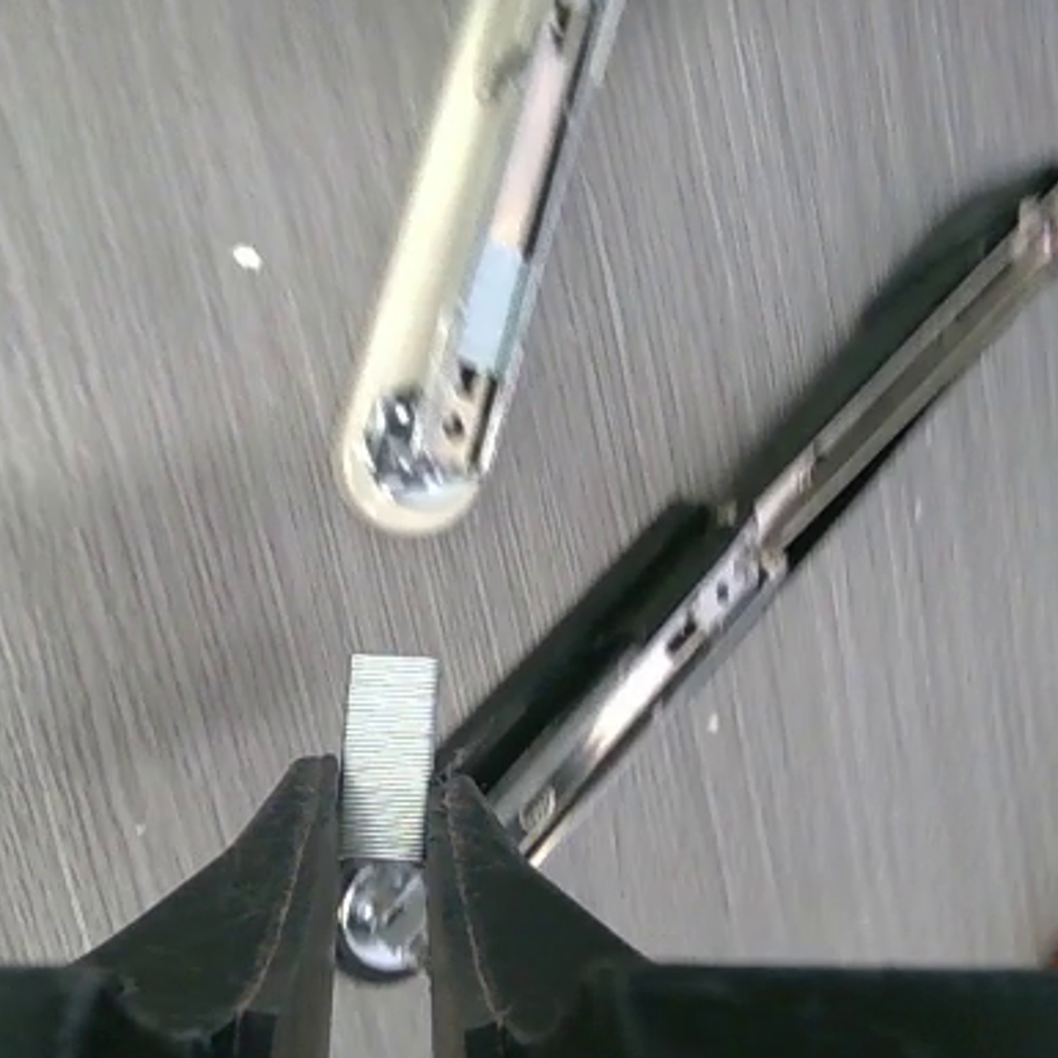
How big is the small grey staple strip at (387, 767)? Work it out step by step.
Real size ≈ 2.7 cm
Edges: (383, 857), (393, 657)
Apparent size = √((393 - 383)² + (857 - 657)²) = 200 px
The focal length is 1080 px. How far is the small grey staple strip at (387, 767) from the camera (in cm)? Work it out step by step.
Distance from the camera = focal length · real size / apparent size = 1080 · 2.7 / 200 = 14.6 cm
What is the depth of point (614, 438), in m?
0.281
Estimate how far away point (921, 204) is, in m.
0.304
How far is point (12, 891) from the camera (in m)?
0.244
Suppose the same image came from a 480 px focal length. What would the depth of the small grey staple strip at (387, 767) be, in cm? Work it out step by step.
Distance from the camera = focal length · real size / apparent size = 480 · 2.7 / 200 = 6.5 cm
